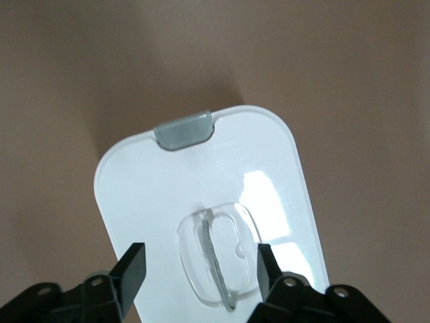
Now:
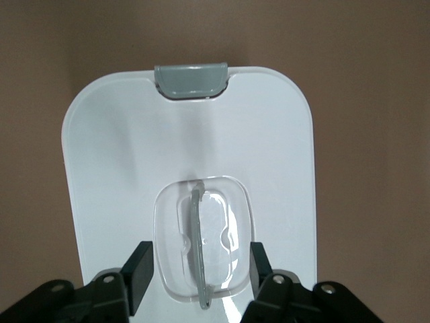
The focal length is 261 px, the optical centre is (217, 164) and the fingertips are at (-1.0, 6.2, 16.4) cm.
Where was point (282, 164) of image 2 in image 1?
[274, 183]
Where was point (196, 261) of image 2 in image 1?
[215, 275]
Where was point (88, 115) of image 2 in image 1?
[111, 176]
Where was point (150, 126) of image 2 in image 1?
[160, 175]
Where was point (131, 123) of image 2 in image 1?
[144, 175]
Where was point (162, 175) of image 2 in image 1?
[177, 211]
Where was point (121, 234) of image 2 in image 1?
[155, 262]
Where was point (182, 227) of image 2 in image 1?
[202, 249]
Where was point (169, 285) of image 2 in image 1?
[201, 295]
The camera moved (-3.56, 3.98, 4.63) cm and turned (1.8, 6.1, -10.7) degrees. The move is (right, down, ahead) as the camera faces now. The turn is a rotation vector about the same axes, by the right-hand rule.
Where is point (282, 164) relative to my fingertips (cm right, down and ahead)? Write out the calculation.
Match in image 1: (274, 183)
Lens distortion: small
With the camera's turn undone = (274, 183) rotated by (-1.8, -6.1, 10.7) degrees = (241, 198)
Parallax in x = 241 − 282 = -41 px
Pixels from centre = 241 − 217 = 24 px
Depth = (focal length × move right − pixels from centre × move ahead) / parallax = (261 × (-3.56) − 24 × 4.63) / (-41) = (-929.16 − 111.12) / (-41) = -1040.28 / (-41) = 25.4 cm
Right of the camera = (x − centre x) × depth / focal length = (282 − 217) × 25.4 / 261 = 6.3 cm
Down from the camera = (y − centre y) × depth / focal length = (164 − 164) × 25.4 / 261 = 0.0 cm
From the fingertips = (right, down, depth) − fingertips = (6.3, 0.0, 25.4) − (-1.0, 6.2, 16.4) = (7.3, -6.2, 9.0) cm
Between the fingers? no
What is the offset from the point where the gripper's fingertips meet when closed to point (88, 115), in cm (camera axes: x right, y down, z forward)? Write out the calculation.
Match in image 1: (111, 176)
Lens distortion: small
With the camera's turn undone = (111, 176) rotated by (-1.8, -6.1, 10.7) degrees = (76, 161)
Parallax in y = 161 − 115 = 46 px
Pixels from centre = 161 − 164 = -3 px
Depth = (focal length × move down − pixels from centre × move ahead) / parallax = (261 × 3.98 − (-3) × 4.63) / 46 = (1038.78 − (-13.89)) / 46 = 1052.67 / 46 = 22.9 cm
Right of the camera = (x − centre x) × depth / focal length = (88 − 217) × 22.9 / 261 = -11.3 cm
Down from the camera = (y − centre y) × depth / focal length = (115 − 164) × 22.9 / 261 = -4.3 cm
From the fingertips = (right, down, depth) − fingertips = (-11.3, -4.3, 22.9) − (-1.0, 6.2, 16.4) = (-10.3, -10.5, 6.5) cm
Between the fingers? no
